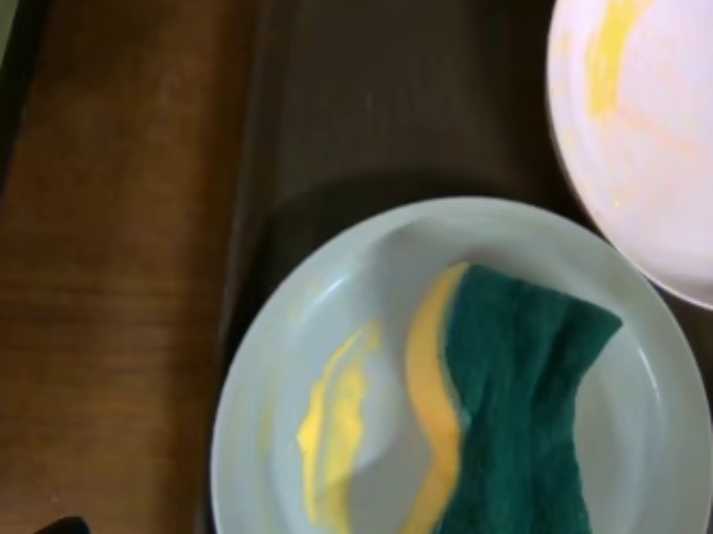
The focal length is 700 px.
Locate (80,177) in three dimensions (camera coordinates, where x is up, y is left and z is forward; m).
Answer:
(0.030, 0.094, 0.258)

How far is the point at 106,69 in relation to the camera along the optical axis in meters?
0.267

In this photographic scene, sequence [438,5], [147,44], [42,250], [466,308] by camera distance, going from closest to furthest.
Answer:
[466,308] < [42,250] < [147,44] < [438,5]

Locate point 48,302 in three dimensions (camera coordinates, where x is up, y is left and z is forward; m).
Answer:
(-0.012, 0.101, 0.247)

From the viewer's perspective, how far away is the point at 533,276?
0.279 m

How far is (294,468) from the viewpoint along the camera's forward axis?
0.806 ft

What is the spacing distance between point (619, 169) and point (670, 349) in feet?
0.266

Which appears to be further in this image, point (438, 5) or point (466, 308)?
point (438, 5)

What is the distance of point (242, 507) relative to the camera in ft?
0.763

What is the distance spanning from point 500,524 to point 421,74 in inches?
6.98

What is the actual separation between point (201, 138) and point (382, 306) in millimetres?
90

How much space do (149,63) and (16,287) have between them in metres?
0.092

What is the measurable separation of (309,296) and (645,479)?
6.00 inches

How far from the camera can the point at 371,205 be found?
10.75 inches

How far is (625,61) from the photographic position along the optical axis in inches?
11.62

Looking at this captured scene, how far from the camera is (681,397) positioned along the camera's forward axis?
264 mm

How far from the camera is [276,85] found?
0.907 ft

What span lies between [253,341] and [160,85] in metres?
0.102

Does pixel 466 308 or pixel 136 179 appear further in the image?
pixel 136 179

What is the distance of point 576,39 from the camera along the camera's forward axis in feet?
0.905

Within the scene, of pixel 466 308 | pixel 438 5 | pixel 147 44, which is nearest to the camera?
pixel 466 308

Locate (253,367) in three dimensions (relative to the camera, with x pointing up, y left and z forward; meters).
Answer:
(-0.034, 0.034, 0.243)
